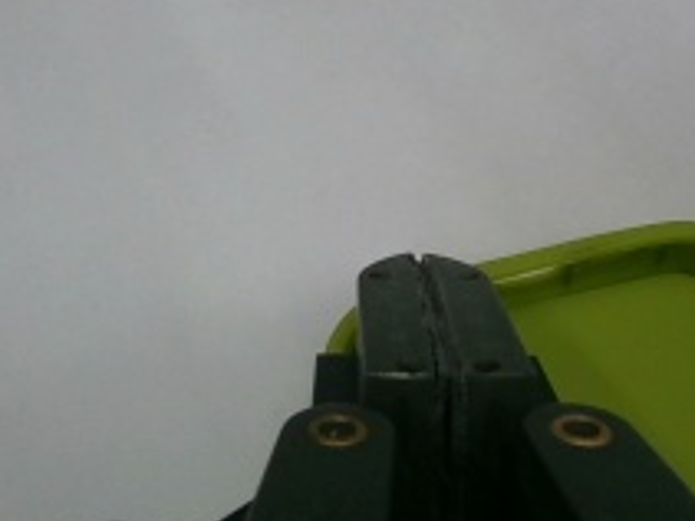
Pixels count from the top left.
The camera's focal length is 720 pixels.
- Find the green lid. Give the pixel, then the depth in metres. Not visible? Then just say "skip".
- [683, 384], 0.114 metres
